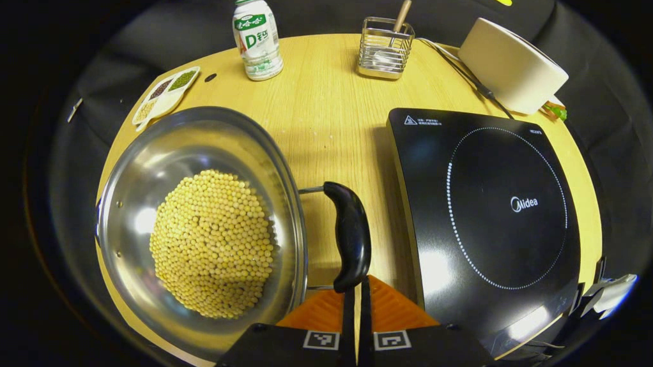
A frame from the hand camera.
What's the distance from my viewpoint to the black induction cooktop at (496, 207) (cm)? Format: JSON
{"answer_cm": 13.5}
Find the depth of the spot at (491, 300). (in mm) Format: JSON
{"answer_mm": 103}
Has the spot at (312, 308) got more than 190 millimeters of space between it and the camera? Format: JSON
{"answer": false}
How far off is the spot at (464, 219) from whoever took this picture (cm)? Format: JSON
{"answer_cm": 13.6}
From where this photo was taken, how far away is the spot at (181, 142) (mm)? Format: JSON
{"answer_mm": 201}
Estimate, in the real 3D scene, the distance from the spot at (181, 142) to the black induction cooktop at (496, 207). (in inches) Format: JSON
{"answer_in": 13.6}
